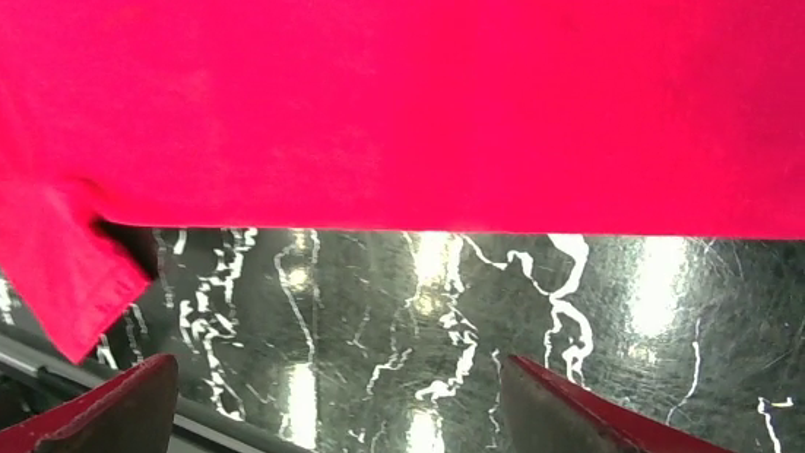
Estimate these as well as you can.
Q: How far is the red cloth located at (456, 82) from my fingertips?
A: 138 millimeters
